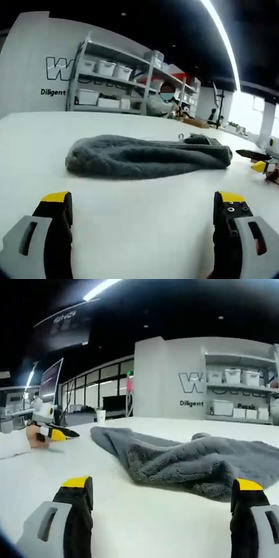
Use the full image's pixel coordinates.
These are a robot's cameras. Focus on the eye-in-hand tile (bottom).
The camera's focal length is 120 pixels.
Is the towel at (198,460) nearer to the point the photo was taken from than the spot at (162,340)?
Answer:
Yes
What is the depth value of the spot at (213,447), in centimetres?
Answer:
About 20 cm
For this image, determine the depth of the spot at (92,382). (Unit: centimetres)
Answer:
About 482 cm
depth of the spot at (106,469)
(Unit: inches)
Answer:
About 8 in
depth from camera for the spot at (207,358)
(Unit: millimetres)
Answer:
About 1817 mm
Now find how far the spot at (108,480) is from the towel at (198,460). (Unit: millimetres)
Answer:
About 143 mm
